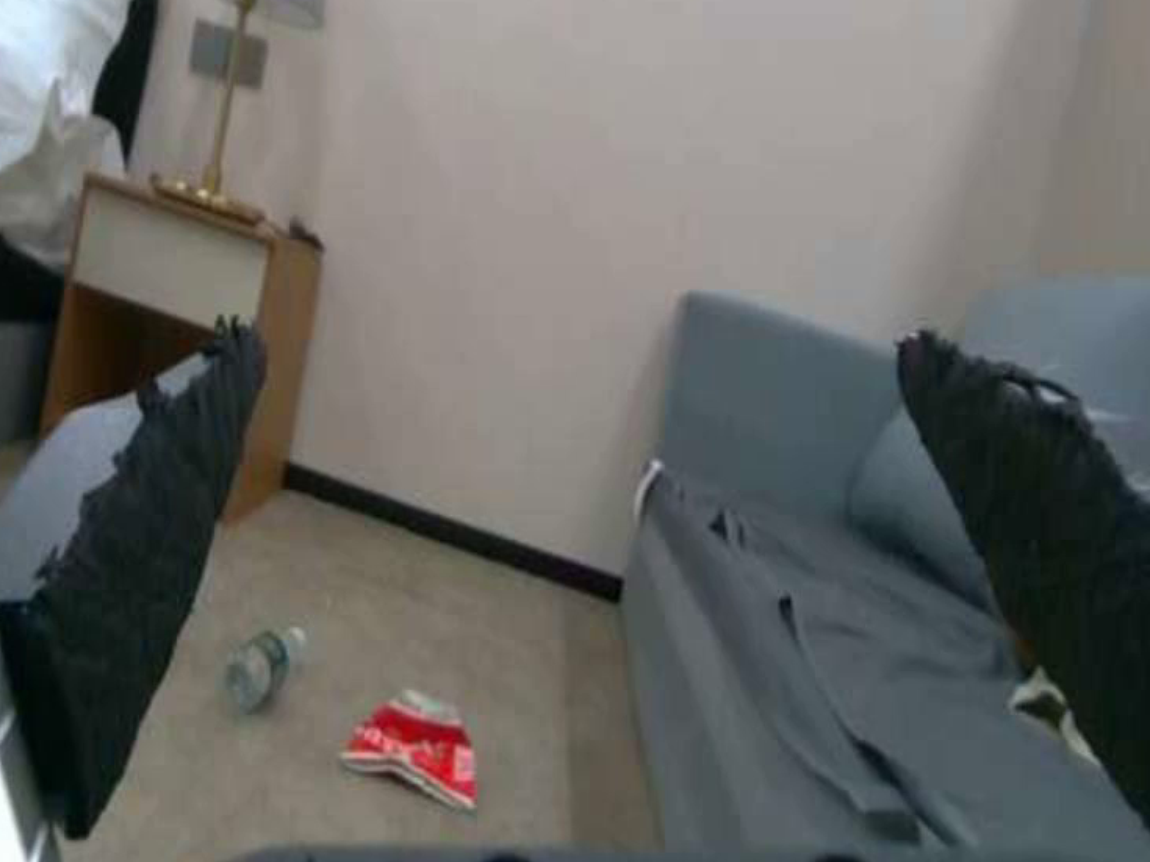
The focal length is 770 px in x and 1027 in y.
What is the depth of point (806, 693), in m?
0.60
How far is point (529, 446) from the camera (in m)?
1.81
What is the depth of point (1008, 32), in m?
1.74
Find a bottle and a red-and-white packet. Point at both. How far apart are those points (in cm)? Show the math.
Bottle: pixel (262, 662), depth ~ 97.7 cm
Red-and-white packet: pixel (413, 740), depth ~ 98.0 cm
Gap across the image ~ 20.9 cm
Depth gap = 98.0 - 97.7 = 0.3 cm
Distance = sqrt(gap across the image**2 + depth gap**2) = sqrt(20.9**2 + 0.3**2) = 20.9 cm
